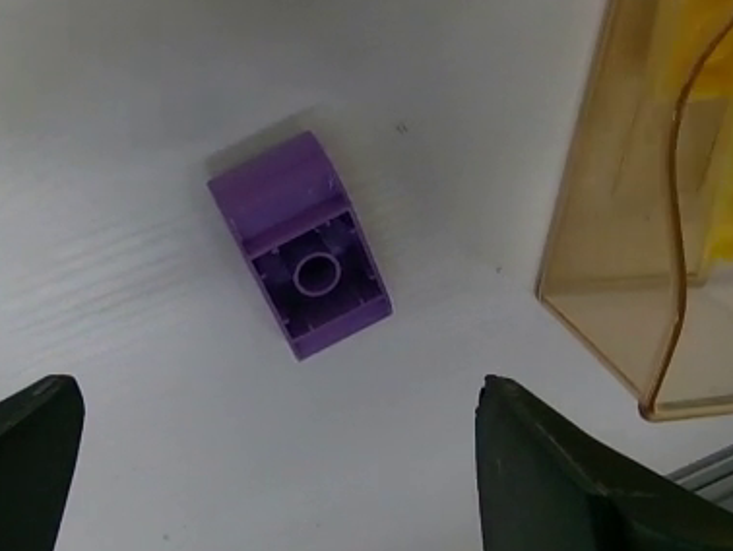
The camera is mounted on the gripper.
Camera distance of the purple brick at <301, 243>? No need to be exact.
20 centimetres
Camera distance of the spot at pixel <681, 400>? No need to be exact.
22 centimetres
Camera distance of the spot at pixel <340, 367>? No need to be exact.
25 centimetres
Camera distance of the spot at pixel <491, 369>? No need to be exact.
27 centimetres
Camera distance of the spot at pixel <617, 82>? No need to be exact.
24 centimetres
